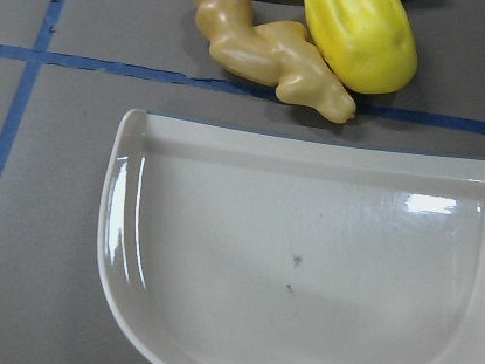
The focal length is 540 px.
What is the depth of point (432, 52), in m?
0.372
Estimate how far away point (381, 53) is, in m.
0.321
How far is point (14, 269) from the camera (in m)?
0.310
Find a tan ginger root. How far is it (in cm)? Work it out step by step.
Location: (270, 53)
Endpoints: (252, 79), (295, 22)
Span in pixels = sqrt((295 - 252)^2 + (79 - 22)^2) = 71 px
Real span ≈ 4.5 cm
Depth = focal length * real span / span in pixels = 540 * 4.5 / 71 = 34.2 cm
